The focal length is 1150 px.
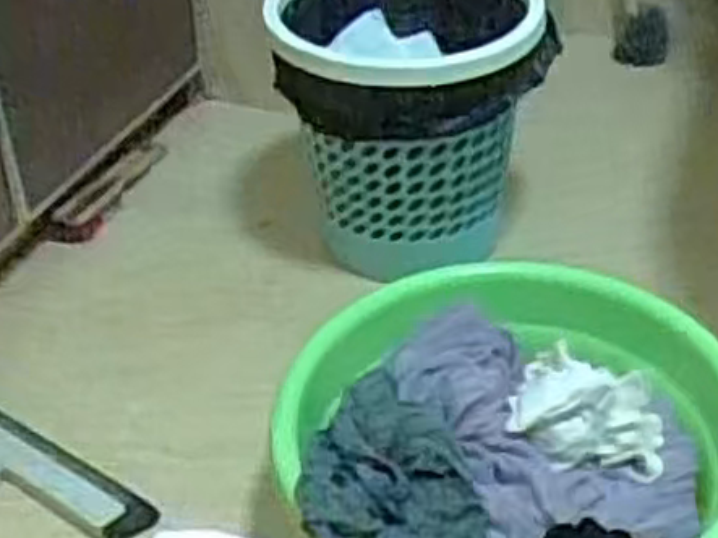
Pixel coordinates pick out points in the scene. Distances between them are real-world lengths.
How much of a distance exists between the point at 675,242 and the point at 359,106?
399 millimetres

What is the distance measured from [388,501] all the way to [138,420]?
347 mm

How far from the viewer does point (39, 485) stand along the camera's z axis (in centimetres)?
97.3

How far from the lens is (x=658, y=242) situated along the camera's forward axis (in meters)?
1.208

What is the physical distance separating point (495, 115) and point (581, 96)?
1.638 ft

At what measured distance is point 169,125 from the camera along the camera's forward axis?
1374 mm

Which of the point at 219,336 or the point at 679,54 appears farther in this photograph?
the point at 679,54

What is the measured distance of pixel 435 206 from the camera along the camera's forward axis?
1.127 meters

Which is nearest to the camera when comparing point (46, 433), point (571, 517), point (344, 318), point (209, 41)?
point (571, 517)

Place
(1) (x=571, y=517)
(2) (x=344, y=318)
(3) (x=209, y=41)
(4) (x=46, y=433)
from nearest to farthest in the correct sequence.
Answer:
(1) (x=571, y=517) → (2) (x=344, y=318) → (4) (x=46, y=433) → (3) (x=209, y=41)

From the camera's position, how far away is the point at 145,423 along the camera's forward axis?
1044 mm

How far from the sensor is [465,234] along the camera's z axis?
115.6 cm

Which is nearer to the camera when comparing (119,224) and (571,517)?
(571,517)

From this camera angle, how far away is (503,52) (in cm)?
100.7

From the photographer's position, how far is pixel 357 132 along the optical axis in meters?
1.061

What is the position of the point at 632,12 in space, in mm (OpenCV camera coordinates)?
(351, -330, 1453)

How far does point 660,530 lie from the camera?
825 millimetres

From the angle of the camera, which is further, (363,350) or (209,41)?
(209,41)

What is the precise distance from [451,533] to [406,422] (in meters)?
0.097

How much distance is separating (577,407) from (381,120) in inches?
13.60

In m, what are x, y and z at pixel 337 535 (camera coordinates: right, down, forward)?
(-0.013, 0.174, 0.762)

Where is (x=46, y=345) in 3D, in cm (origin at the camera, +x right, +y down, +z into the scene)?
(-29.7, 7.3, 112.9)

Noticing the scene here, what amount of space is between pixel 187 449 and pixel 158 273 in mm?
251
